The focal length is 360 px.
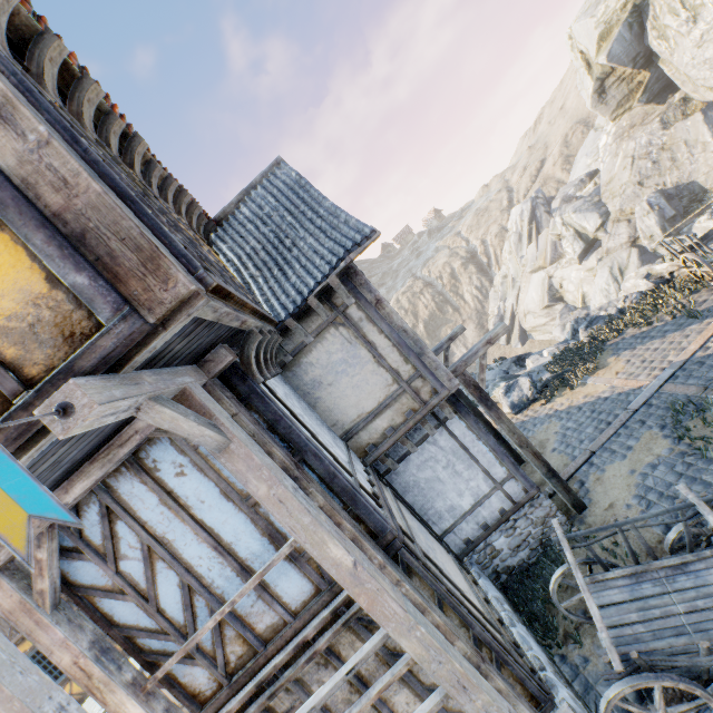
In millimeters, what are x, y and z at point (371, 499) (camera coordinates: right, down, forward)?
(198, 1885, 4695)

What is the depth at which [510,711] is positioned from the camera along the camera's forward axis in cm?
350

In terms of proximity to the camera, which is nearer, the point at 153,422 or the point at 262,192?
the point at 153,422

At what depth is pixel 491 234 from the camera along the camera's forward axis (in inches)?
2149

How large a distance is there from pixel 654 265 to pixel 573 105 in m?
61.1

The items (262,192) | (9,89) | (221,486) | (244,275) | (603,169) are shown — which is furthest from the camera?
(603,169)

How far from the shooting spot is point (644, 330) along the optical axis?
428 inches

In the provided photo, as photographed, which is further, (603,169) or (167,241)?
(603,169)

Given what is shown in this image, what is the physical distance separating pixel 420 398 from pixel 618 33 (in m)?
34.4

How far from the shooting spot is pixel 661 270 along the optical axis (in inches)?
478

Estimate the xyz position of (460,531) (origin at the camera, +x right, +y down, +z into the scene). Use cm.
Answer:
(217, 365, 741)

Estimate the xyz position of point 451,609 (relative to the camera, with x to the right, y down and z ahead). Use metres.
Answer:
(1.15, 3.06, 4.30)

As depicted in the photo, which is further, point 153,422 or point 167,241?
point 153,422

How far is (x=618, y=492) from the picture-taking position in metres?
7.21

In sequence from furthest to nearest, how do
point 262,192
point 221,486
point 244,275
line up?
point 262,192 → point 244,275 → point 221,486

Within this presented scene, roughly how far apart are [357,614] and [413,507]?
3.64 metres

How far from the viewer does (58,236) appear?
204 centimetres

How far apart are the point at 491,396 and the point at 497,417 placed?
747 cm

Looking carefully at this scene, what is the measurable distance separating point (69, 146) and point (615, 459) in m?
10.1

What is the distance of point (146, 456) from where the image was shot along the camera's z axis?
3.95 meters

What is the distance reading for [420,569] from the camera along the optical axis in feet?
13.9

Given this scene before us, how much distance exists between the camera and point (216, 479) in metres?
3.98

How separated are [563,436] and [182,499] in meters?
9.56
